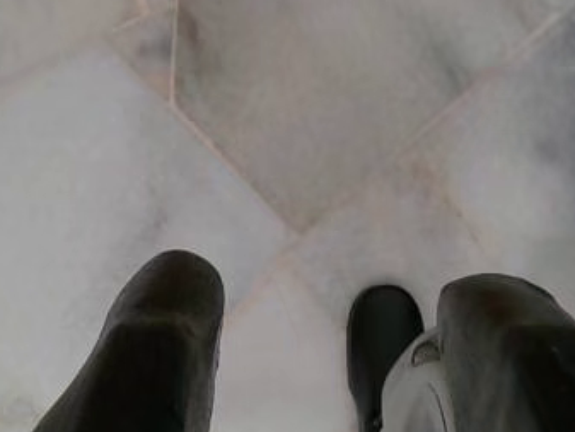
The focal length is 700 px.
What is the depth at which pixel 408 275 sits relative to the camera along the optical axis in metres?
0.638

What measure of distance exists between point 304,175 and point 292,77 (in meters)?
0.090

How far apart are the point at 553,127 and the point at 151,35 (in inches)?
14.97

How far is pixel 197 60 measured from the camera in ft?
2.144

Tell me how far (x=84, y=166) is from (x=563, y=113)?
444 millimetres

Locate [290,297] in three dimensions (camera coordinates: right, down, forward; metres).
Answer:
(0.003, 0.076, 0.639)

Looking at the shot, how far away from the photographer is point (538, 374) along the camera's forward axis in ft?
0.233

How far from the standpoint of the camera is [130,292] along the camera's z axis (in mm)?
92

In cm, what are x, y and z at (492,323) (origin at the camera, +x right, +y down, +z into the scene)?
(2.4, 1.3, 8.3)

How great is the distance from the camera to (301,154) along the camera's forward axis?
25.45 inches

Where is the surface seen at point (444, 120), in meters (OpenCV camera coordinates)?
(0.143, -0.087, 0.646)

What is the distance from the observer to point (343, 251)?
64.0 cm

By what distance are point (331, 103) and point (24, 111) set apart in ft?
0.940

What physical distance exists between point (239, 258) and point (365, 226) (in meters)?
0.120

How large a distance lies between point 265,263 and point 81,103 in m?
0.228

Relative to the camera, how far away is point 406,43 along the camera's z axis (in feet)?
2.135

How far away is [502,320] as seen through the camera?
0.082 metres

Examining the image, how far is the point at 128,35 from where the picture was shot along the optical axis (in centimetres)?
65.6
